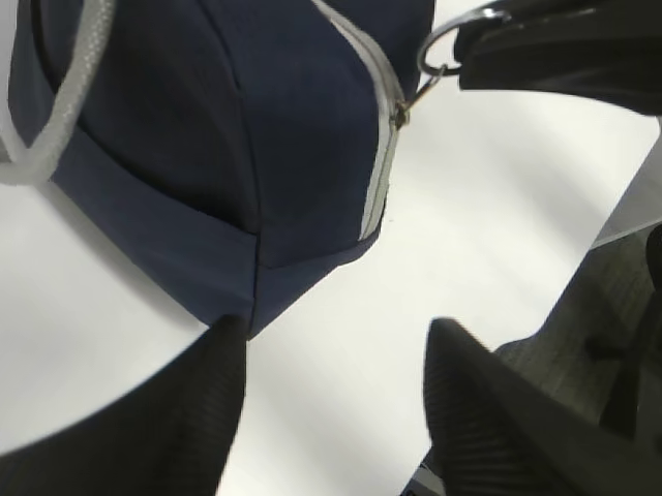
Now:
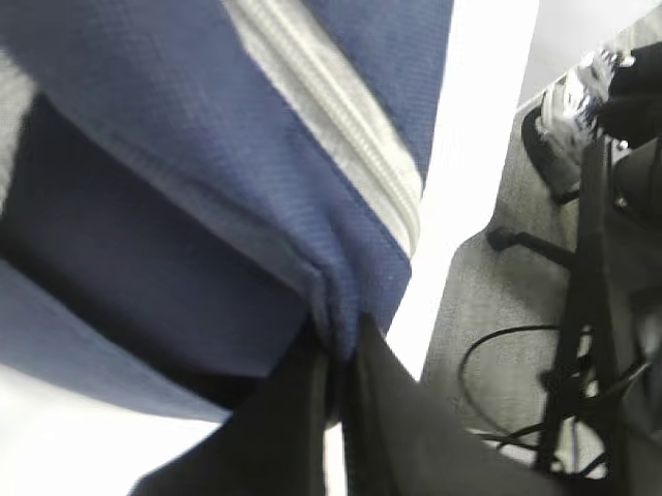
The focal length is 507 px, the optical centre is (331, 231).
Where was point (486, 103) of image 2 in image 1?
[569, 232]
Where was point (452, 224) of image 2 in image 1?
[503, 324]
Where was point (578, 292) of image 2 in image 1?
[611, 416]
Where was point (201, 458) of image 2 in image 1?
on the gripper
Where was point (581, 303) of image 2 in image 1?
[611, 426]
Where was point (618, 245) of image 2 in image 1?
[659, 386]
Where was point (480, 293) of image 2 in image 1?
[563, 397]
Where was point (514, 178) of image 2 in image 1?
[634, 292]
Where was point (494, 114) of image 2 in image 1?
[574, 243]
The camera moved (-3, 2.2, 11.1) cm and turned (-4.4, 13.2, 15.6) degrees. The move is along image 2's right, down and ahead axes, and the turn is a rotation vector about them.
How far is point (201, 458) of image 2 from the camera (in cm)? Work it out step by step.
In image 1: it moves with the camera, so can't triangulate
Estimated depth ≈ 6.2 cm
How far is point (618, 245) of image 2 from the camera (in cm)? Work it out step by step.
In image 1: (659, 386)
Lens distortion: small
Without the rotation = (659, 386) rotated by (4.4, -13.2, -15.6) degrees = (530, 263)
Shift in x = 530 - 618 = -88 px
Pixels from centre = 530 - 331 = 199 px
Depth = (focal length * move right - pixels from centre * move ahead) / shift = (507 * (-3) - 199 * 11.1) / (-88) = (-1521 - 2208.9) / (-88) = -3729.9 / (-88) = 42.4 cm
